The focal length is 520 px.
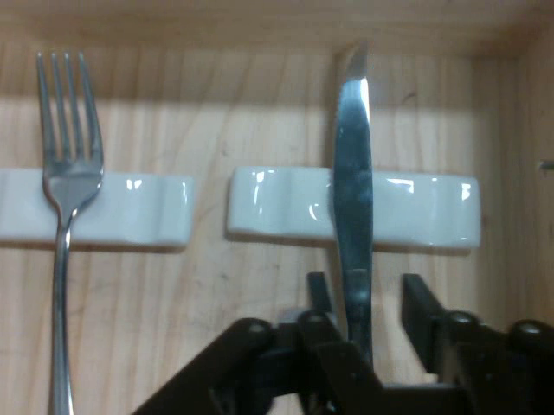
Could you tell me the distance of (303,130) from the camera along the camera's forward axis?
244 mm

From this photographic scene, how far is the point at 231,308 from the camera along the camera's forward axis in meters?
0.227

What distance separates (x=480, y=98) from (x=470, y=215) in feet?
0.192

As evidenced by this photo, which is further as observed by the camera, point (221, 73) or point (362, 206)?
point (221, 73)

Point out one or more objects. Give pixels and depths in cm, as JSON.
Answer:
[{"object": "fork", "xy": [65, 173], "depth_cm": 23.1}, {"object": "knife", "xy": [354, 191], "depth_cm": 22.9}]

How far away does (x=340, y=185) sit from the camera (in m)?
0.230

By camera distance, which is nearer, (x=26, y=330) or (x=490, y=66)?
(x=26, y=330)

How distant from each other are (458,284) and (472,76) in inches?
3.87

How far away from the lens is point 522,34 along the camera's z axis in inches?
9.04

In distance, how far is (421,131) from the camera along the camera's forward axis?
24.4cm

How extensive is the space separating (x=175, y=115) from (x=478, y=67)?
14.5 cm

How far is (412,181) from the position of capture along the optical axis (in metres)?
0.233

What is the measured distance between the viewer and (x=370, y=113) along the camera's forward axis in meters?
0.247

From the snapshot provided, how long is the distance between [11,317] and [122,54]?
5.12 inches

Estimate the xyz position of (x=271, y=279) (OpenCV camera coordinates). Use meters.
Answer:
(-0.003, 0.032, 0.230)

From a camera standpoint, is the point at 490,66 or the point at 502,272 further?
the point at 490,66

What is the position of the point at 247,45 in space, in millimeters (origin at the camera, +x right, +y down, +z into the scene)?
(-14, -76, 248)

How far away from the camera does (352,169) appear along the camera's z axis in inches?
9.12
